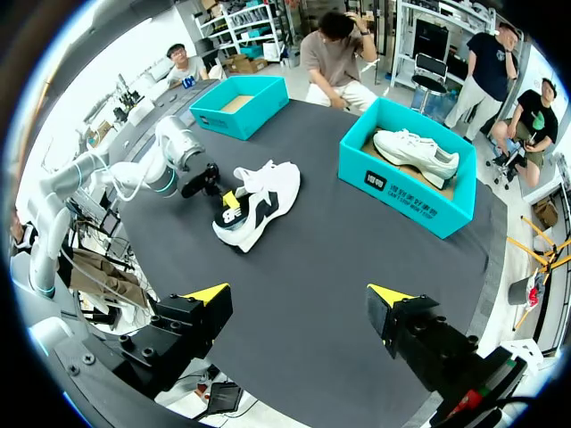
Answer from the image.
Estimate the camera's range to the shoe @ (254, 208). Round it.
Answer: 43 centimetres.
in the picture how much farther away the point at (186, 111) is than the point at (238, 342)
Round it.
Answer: 67 centimetres.
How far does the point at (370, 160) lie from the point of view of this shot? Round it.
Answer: 39 centimetres.
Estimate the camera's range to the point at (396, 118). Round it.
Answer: 51 centimetres.
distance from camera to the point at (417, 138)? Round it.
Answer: 44 centimetres.
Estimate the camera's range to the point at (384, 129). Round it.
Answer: 59 centimetres.
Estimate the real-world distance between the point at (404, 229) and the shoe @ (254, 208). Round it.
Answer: 39 centimetres.
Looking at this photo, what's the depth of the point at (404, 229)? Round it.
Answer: 45 centimetres.
